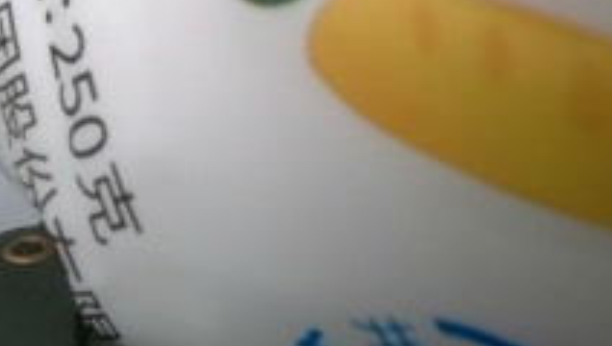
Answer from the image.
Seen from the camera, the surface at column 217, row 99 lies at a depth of 6 centimetres.
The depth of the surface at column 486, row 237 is 5 centimetres.
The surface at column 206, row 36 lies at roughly 6 centimetres from the camera.
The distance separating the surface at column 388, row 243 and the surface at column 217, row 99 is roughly 2 centimetres.
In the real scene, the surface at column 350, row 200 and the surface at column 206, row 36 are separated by 2 centimetres, point to point.
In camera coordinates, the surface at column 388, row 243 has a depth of 6 centimetres.
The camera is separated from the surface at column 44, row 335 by 7 centimetres.
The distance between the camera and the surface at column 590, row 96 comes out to 5 centimetres.
